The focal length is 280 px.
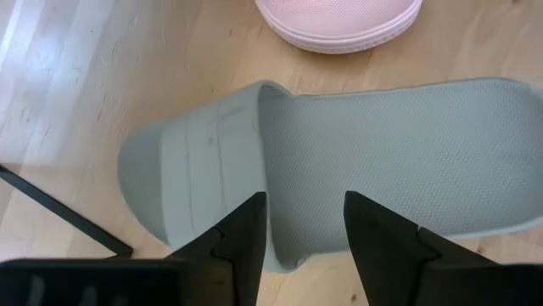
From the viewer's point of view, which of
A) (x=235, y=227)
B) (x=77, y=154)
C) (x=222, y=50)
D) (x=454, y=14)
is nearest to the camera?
(x=235, y=227)

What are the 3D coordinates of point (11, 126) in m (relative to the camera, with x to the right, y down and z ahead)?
(-0.278, -0.031, 0.288)

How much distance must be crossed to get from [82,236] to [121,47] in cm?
17.6

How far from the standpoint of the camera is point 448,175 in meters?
0.142

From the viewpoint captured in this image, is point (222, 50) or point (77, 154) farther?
point (77, 154)

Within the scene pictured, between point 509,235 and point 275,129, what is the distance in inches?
5.68

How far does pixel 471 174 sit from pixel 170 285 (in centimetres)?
15.3

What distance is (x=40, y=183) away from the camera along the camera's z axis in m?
0.269

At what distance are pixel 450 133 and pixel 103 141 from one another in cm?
26.9

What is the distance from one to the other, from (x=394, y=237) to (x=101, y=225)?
257 mm

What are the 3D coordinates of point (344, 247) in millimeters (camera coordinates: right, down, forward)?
(39, 51, 152)

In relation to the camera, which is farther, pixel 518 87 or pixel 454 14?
pixel 454 14

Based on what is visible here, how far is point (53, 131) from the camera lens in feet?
0.881

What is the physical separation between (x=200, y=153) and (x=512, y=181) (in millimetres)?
156

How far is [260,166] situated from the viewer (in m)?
0.134

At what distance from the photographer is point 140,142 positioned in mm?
199

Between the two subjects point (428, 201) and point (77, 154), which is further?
point (77, 154)

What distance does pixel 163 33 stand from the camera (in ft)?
0.770

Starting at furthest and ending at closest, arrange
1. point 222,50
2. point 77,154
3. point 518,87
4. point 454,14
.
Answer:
point 77,154
point 222,50
point 454,14
point 518,87

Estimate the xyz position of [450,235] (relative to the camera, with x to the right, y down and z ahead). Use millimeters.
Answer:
(90, 41, 139)

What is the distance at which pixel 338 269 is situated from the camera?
0.586ft

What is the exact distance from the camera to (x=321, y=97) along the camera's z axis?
164 millimetres

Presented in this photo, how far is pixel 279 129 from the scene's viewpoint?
0.522 feet
